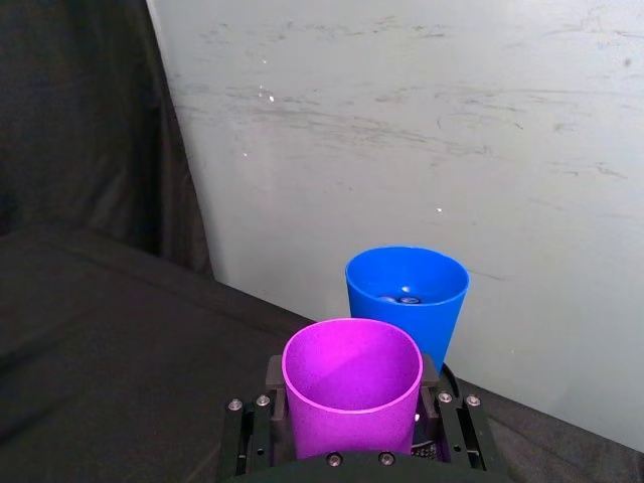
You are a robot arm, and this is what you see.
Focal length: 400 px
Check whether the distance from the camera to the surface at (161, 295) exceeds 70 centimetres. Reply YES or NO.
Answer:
NO.
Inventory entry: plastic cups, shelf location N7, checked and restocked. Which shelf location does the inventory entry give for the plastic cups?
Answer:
The inventory entry gives shelf location N7.
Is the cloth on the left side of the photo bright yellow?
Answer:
No, the cloth on the left is black.
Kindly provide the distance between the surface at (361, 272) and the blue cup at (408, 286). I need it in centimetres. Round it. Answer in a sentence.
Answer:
The distance separating the surface at (361, 272) and the blue cup at (408, 286) is roughly 3 centimetres.
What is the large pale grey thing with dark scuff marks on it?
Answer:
A wall or panel
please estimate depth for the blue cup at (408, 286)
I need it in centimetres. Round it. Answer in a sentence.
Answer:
By my estimate, the blue cup at (408, 286) is 24 centimetres from the camera.
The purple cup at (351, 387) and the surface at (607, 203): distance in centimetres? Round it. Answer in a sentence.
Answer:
The Euclidean distance from the purple cup at (351, 387) to the surface at (607, 203) measures 45 centimetres.
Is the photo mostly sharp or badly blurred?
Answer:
Mostly sharp
